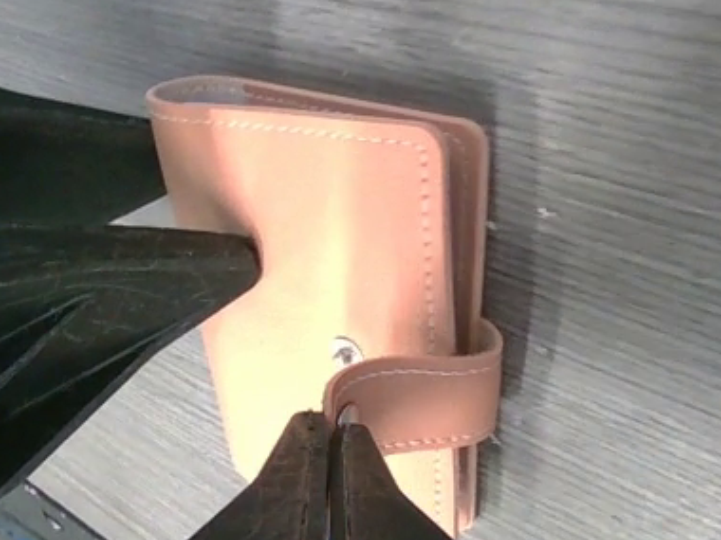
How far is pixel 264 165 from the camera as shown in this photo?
16.5 cm

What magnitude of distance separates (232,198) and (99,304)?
0.116 ft

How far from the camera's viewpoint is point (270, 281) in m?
0.18

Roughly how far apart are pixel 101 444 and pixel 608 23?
0.26 metres

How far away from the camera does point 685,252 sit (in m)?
0.14

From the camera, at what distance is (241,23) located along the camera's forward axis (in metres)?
0.17

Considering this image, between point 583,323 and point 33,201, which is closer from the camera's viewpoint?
point 583,323

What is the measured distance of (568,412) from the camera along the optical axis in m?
0.17

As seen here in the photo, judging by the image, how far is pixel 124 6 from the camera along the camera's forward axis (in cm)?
19.5

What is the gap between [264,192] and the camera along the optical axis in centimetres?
16.9

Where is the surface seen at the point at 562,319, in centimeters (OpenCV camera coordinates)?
(3.9, 1.0, 15.8)

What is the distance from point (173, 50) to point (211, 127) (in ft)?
0.12

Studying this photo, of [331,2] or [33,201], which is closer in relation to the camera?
[331,2]

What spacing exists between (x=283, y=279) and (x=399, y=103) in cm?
4.5

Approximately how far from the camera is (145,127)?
181mm

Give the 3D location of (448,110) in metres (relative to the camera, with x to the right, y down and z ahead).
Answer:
(0.016, -0.029, 0.153)

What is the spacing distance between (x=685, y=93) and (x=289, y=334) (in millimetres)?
96

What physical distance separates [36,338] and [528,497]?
0.11m

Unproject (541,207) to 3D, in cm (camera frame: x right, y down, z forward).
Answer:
(3.3, -1.1, 15.0)

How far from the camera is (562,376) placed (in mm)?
164
